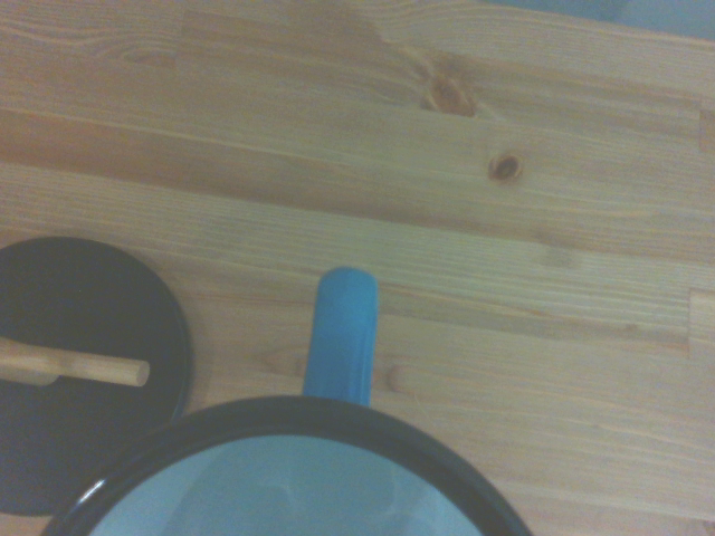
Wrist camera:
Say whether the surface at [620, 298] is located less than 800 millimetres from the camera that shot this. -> yes
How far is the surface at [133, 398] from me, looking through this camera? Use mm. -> 377 millimetres
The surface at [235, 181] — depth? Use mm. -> 425 millimetres
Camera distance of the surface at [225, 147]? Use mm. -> 429 millimetres
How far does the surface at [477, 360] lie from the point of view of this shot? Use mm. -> 403 millimetres
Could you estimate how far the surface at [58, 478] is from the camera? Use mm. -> 366 millimetres
